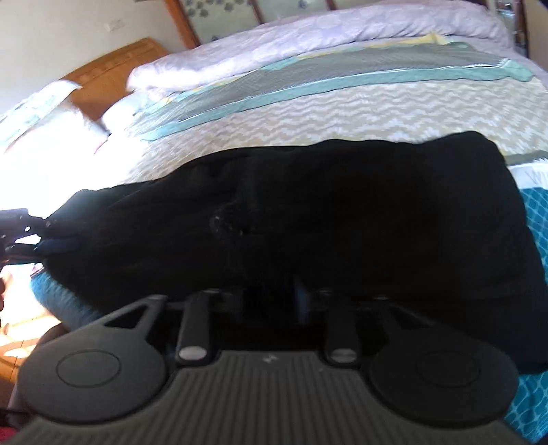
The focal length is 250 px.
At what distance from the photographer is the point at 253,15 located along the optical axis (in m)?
1.511

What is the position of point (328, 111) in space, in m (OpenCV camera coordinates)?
(0.076, -0.148, 0.318)

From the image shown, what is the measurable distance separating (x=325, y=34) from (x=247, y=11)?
1358 mm

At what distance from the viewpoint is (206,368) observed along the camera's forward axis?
5.1cm

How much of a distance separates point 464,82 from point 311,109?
0.843ft

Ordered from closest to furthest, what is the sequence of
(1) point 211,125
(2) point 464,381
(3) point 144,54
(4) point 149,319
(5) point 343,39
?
(2) point 464,381
(4) point 149,319
(1) point 211,125
(5) point 343,39
(3) point 144,54

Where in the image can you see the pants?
[343, 212]

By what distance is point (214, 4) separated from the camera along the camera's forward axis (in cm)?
149.1

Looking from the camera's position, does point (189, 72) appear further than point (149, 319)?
Yes

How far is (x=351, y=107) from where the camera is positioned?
307 millimetres

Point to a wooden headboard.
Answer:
(113, 75)

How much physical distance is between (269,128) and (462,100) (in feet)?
0.902

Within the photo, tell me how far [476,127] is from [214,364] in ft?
1.005

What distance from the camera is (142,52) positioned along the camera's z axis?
1.364 m

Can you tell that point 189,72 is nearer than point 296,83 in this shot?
No

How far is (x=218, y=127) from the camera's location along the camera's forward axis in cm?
41.9

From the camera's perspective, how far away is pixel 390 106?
278 mm

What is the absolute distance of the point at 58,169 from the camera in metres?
0.630

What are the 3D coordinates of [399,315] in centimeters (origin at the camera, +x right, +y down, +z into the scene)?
(4.4, 3.2, 7.5)
